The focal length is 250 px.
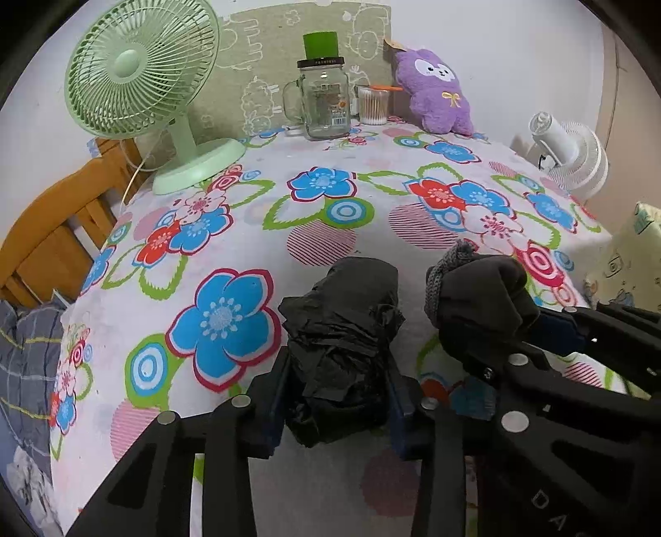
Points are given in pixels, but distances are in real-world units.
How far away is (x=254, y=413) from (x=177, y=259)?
185mm

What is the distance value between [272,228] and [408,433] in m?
0.19

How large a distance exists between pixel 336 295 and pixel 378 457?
0.08 m

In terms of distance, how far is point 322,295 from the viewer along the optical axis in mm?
111

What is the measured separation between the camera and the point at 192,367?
5.28 inches

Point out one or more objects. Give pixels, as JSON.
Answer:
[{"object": "white fan", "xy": [574, 152]}, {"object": "pale green desk fan", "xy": [141, 70]}]

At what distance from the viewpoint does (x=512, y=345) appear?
7.3cm

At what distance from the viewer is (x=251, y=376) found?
130 millimetres

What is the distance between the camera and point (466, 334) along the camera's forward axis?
0.301 ft

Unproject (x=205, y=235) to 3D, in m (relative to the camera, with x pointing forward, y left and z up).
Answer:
(0.217, 0.122, 0.051)

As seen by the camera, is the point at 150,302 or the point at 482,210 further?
the point at 482,210

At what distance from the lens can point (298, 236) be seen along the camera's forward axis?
200 millimetres

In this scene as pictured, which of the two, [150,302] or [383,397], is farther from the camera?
[150,302]

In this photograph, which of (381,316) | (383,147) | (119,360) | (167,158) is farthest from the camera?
(167,158)

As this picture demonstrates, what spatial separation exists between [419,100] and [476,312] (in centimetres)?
44.7

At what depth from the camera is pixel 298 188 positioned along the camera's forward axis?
0.25 metres

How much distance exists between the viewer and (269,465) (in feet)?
0.33

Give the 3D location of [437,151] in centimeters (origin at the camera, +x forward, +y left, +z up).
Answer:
(30.9, -15.1, 20.0)
